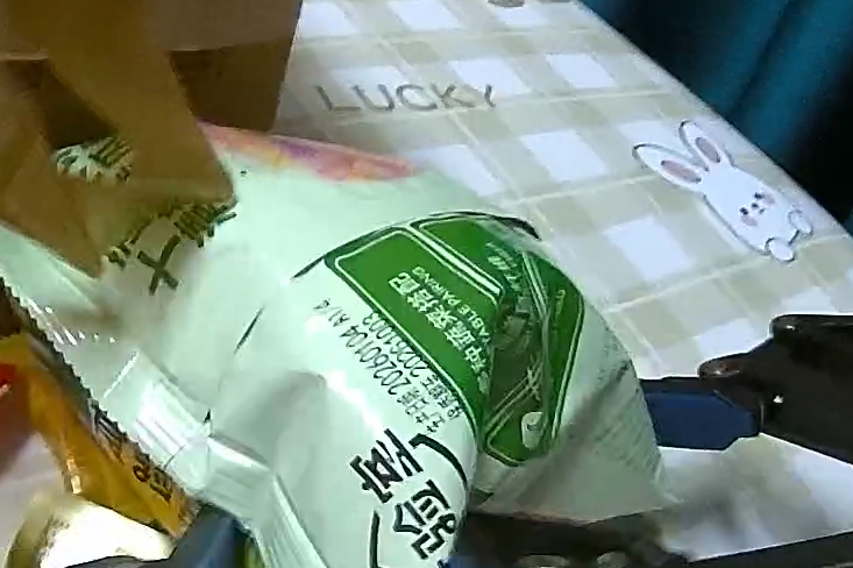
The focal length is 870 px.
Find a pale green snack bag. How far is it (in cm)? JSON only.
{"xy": [355, 359], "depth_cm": 12.3}
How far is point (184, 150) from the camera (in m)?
0.143
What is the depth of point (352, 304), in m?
0.127
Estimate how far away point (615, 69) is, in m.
0.448
